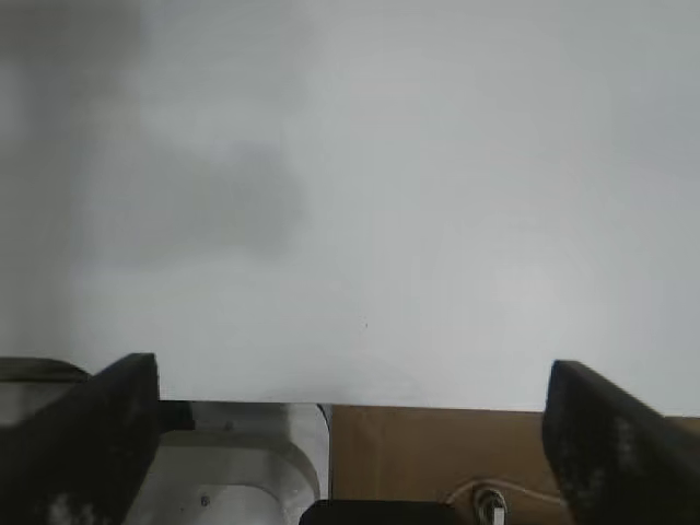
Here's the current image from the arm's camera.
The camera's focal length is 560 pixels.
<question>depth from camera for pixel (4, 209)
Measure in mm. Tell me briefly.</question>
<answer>The z-distance from the camera to pixel (4, 209) is 333 millimetres.</answer>
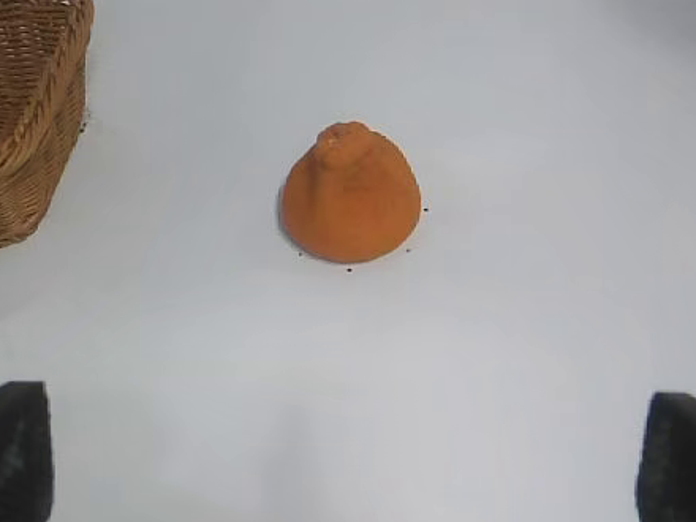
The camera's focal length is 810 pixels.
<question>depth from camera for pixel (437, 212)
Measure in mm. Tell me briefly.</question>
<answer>The z-distance from the camera to pixel (437, 212) is 499 millimetres.</answer>
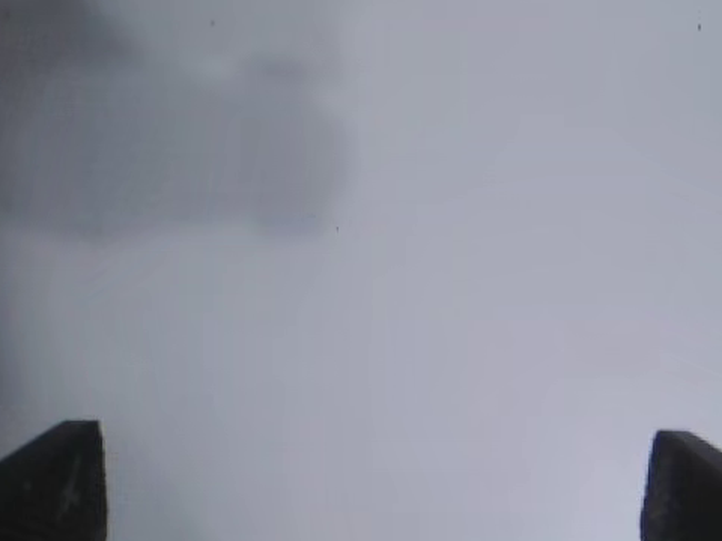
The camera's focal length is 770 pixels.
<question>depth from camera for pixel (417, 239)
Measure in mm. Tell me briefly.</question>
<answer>The z-distance from the camera to pixel (417, 239) is 289 millimetres.</answer>
